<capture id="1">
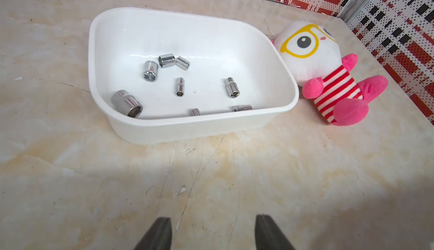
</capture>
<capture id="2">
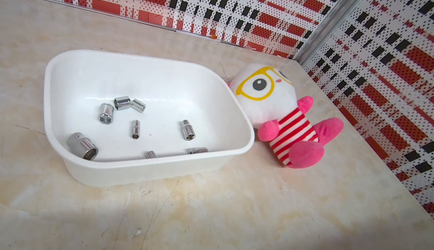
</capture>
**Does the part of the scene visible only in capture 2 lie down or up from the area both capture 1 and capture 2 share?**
Up

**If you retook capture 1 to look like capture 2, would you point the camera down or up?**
Up

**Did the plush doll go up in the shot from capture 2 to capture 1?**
Yes

